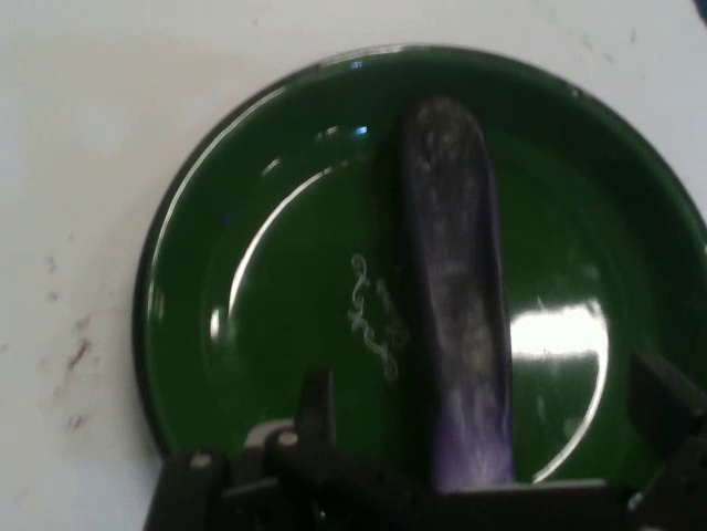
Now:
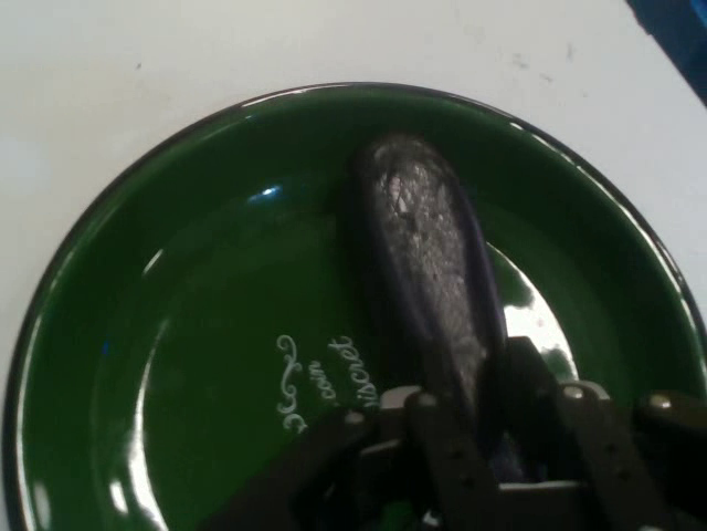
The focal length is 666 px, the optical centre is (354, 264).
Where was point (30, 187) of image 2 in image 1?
[159, 114]
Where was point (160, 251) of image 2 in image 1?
[262, 172]
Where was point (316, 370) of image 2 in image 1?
[381, 285]
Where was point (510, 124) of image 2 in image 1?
[570, 90]
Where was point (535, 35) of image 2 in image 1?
[603, 20]
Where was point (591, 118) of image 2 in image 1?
[647, 97]
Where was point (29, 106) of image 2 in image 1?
[162, 49]
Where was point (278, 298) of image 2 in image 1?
[354, 222]
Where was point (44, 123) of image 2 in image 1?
[174, 63]
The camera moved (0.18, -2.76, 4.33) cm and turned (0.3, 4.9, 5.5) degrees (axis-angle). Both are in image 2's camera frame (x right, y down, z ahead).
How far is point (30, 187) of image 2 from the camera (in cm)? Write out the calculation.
Same point in image 1: (159, 114)
Lens distortion: small
Corrected for the turn = (159, 114) rotated by (-0.3, -4.9, -5.5) degrees = (82, 136)
Shift in x = 82 - 30 = 52 px
Pixels from centre = 82 - 354 = -272 px
Depth = (focal length · move right - pixels from centre · move ahead) / shift = (666 · 0.18 - (-272) · 4.33) / 52 = (119.88 - (-1177.76)) / 52 = 1297.64 / 52 = 25.0 cm
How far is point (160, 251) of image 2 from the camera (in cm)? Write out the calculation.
Same point in image 1: (262, 172)
Lens distortion: small
Corrected for the turn = (262, 172) rotated by (-0.3, -4.9, -5.5) degrees = (195, 186)
Shift in y = 186 - 251 = -65 px
Pixels from centre = 186 - 264 = -78 px
Depth = (focal length · move down - pixels from centre · move ahead) / shift = (666 · (-2.76) - (-78) · 4.33) / (-65) = (-1838.16 - (-337.74)) / (-65) = -1500.42 / (-65) = 23.1 cm
